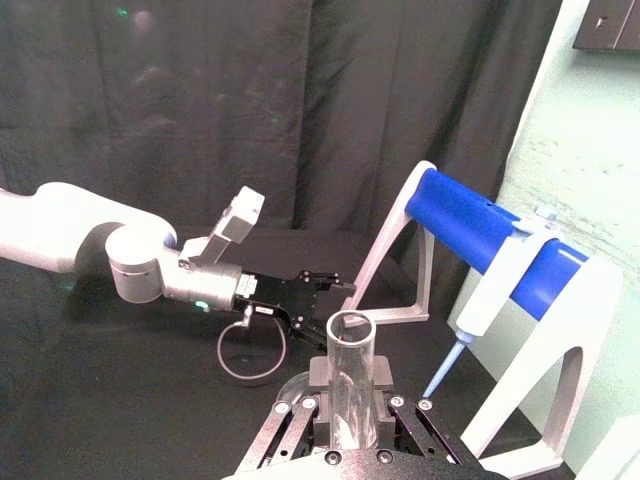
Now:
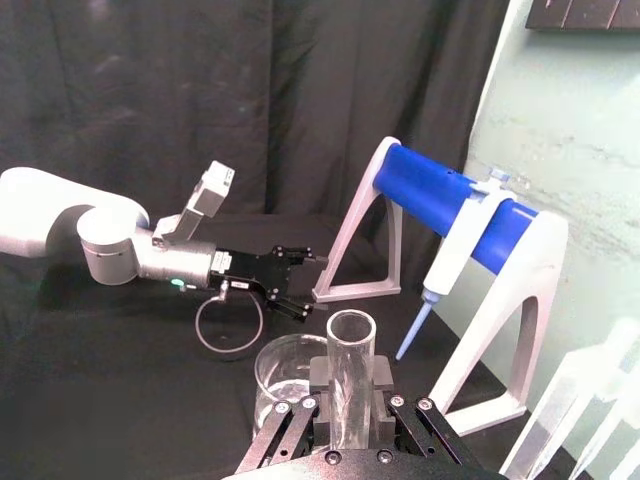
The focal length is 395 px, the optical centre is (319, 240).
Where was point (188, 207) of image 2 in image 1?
[216, 232]
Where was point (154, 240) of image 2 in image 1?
[180, 262]
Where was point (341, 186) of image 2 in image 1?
[371, 203]
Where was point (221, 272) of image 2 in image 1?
[246, 296]
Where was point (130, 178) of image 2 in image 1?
[162, 188]
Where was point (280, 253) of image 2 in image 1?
[307, 278]
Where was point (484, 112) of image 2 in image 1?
[524, 133]
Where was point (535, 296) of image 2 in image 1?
[580, 347]
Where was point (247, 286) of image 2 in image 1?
[271, 312]
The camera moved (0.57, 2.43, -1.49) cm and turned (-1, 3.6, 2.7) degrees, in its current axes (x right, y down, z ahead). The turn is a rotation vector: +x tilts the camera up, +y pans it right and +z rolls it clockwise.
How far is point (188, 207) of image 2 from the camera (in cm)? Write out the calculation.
Same point in image 1: (216, 232)
Lens distortion: small
Without the rotation = (216, 232) rotated by (1, -3.6, -2.7) degrees = (189, 230)
Shift in y = 230 - 207 = 23 px
Pixels from centre = 230 - 240 = -10 px
Depth = (focal length · move down - pixels from centre · move ahead) / shift = (395 · 2.43 - (-10) · (-1.49)) / 23 = (959.85 - 14.9) / 23 = 944.95 / 23 = 41.1 cm
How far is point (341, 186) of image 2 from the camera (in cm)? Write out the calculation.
Same point in image 1: (371, 203)
Lens distortion: small
Without the rotation = (371, 203) rotated by (1, -3.6, -2.7) degrees = (344, 194)
Shift in y = 194 - 186 = 8 px, too small to triangulate
Depth ≈ 98.4 cm
